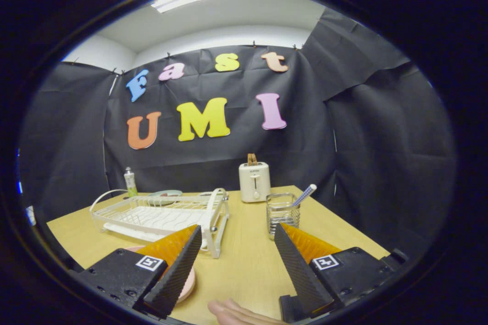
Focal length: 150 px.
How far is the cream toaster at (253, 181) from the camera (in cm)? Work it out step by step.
Real size: about 11.8 cm
Edge pixels: (240, 183), (269, 180)
Size in the image = sqrt((269 - 240)^2 + (183 - 180)^2) = 29 px
Depth = focal length * real size / size in the image = 150 * 11.8 / 29 = 61.0 cm
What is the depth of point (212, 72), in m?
0.86
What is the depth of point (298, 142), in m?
0.88
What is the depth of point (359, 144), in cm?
59.9
